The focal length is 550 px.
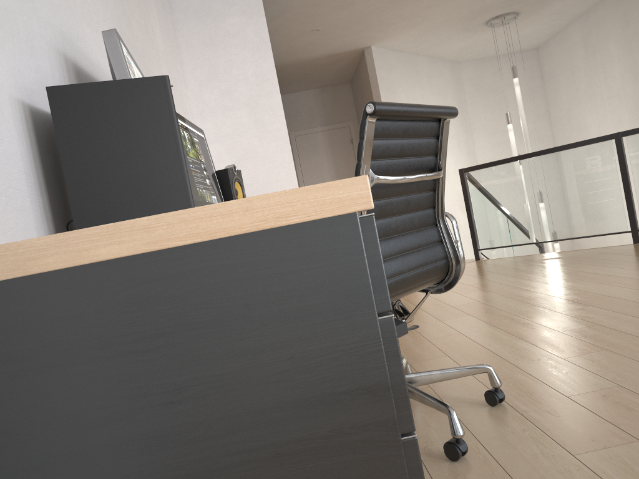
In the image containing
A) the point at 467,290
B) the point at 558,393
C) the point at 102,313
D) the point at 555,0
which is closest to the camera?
the point at 102,313

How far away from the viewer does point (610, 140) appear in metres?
4.96

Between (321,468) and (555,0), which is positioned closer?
(321,468)

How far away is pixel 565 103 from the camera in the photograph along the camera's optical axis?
25.9ft

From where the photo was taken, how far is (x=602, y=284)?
3462 millimetres

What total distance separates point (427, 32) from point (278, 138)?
3735mm

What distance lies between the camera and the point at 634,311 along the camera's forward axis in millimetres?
2671

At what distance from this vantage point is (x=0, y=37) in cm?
110

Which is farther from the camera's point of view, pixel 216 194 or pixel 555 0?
pixel 555 0

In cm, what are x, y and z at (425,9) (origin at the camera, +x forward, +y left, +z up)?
(578, -111, 240)

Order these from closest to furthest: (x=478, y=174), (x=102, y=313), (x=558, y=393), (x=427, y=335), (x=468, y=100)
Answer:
(x=102, y=313)
(x=558, y=393)
(x=427, y=335)
(x=478, y=174)
(x=468, y=100)

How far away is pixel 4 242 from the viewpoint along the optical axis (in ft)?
3.15

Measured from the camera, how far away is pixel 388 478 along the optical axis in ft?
2.20

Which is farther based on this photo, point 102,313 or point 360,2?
point 360,2

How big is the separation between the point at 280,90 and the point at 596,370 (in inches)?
262

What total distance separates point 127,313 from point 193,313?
0.08m

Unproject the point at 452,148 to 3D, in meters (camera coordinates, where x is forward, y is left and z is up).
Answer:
(7.85, -1.89, 1.29)

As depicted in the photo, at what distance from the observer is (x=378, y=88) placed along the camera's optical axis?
6.69 meters

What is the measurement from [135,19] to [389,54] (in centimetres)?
501

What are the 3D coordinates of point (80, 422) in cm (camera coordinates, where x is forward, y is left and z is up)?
(65, 28, -22)

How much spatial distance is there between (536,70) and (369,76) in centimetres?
321

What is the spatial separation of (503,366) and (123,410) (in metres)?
1.87

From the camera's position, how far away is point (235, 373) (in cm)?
66
